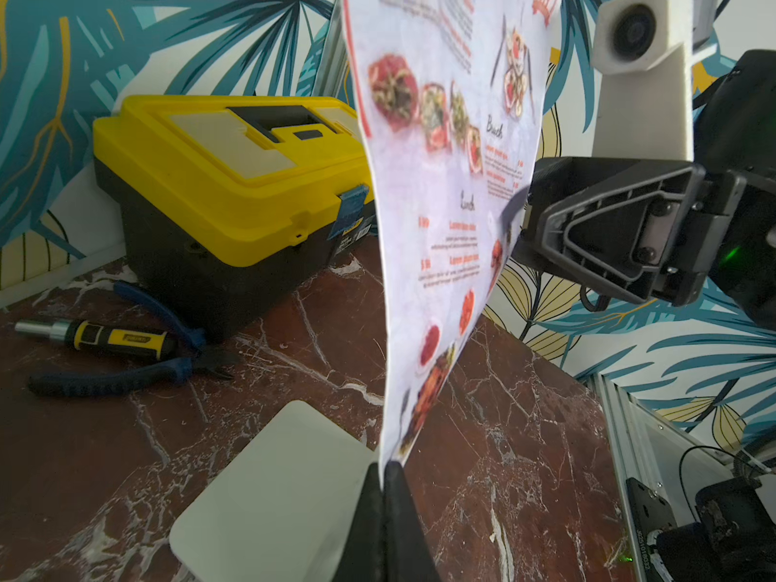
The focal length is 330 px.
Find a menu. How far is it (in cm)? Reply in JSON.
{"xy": [450, 61], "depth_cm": 9.5}
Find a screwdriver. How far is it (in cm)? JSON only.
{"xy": [82, 334], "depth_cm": 28.5}
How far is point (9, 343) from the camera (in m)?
0.277
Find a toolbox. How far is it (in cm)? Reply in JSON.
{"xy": [237, 180], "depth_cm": 26.3}
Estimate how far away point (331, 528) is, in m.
0.289
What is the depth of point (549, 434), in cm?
49.5
